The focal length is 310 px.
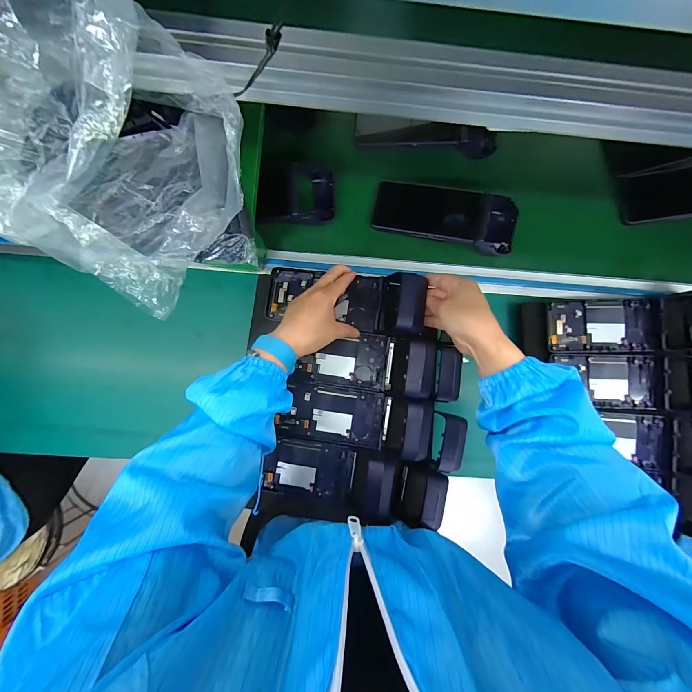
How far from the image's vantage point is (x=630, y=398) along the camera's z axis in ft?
1.557

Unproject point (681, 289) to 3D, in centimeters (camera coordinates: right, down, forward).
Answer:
(54.3, -9.1, 50.6)

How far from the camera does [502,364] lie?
0.316 meters

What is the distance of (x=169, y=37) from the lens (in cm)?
25.5

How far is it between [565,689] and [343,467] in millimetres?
306

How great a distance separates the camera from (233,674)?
0.183 m

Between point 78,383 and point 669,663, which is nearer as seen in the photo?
point 669,663

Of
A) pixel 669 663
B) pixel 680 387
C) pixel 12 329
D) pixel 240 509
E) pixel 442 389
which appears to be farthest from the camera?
pixel 12 329

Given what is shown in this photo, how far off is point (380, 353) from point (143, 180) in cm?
33.6

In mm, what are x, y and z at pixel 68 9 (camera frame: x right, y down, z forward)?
(-169, -204, 190)

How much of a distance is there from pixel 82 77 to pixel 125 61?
36 mm

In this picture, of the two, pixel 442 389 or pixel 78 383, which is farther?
pixel 78 383

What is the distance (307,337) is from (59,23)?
0.291 m

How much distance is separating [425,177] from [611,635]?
0.583 metres

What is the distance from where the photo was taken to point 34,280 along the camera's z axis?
1.763ft

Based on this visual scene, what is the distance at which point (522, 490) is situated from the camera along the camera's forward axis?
30.2cm

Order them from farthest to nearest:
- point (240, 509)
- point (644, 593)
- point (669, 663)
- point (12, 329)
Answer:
point (12, 329)
point (240, 509)
point (644, 593)
point (669, 663)

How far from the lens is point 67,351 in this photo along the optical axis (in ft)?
1.905

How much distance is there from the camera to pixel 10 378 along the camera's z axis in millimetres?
540

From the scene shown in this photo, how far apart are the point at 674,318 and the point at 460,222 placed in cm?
38.0

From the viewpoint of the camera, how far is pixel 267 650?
0.642 feet

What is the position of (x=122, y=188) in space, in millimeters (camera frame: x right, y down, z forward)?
(-221, -156, 310)

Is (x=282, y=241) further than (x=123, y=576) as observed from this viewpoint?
Yes
